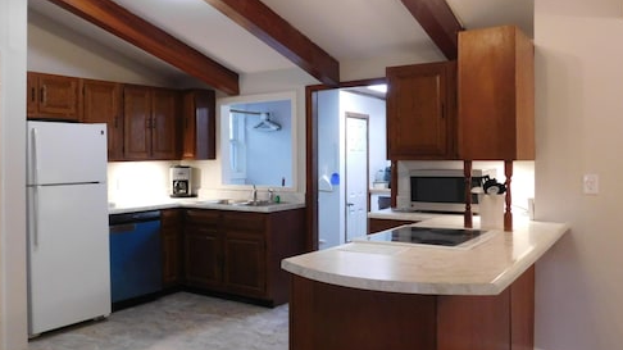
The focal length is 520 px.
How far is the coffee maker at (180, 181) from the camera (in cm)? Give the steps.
Edges: (182, 165), (182, 197)
Physical size ≈ 36.0 cm
Apparent size = 197 - 165 = 32 px
Depth = focal length · physical size / apparent size = 520 · 36.0 / 32 = 585.0 cm
